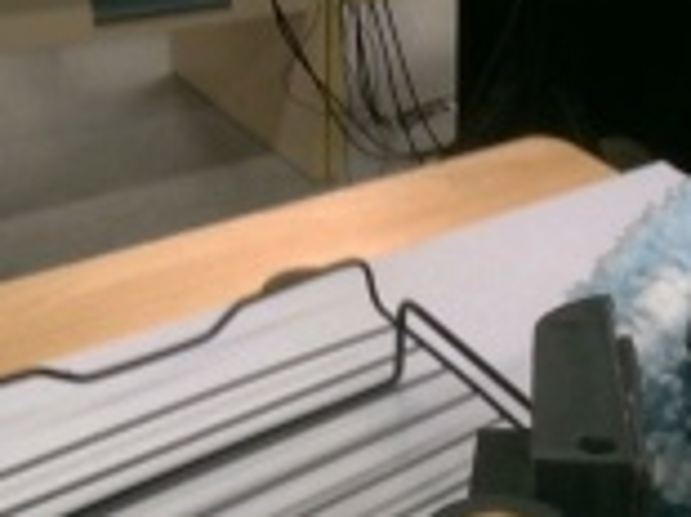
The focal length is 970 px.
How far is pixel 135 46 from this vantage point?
234.1cm

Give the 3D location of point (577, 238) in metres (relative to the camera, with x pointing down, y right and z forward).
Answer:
(-0.012, 0.130, 0.533)

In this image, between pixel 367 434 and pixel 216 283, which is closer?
pixel 367 434

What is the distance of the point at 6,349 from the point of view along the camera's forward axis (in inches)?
18.86

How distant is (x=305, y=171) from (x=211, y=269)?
1.346 m

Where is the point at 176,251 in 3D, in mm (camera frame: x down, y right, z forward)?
(-3, -87, 550)

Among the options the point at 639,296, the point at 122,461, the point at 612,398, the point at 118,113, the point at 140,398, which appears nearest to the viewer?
the point at 612,398

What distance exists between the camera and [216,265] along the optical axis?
1.780 feet

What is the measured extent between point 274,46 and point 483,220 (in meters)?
1.291

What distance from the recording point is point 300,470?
0.385m

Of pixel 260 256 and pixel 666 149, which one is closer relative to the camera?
pixel 260 256

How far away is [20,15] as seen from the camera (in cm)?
145.6

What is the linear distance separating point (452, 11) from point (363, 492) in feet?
5.326

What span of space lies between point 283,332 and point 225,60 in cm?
161.8

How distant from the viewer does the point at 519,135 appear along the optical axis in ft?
5.151

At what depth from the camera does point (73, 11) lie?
4.884ft

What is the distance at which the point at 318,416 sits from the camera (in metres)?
0.411

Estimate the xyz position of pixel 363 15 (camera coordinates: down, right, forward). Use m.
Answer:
(-0.426, 0.039, 1.769)

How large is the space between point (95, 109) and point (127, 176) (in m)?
0.288

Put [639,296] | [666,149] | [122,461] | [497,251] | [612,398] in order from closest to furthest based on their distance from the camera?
[612,398] → [639,296] → [122,461] → [497,251] → [666,149]

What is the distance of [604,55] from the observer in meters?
1.554

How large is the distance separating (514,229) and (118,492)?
10.39 inches

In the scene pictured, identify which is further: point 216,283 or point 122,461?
point 216,283
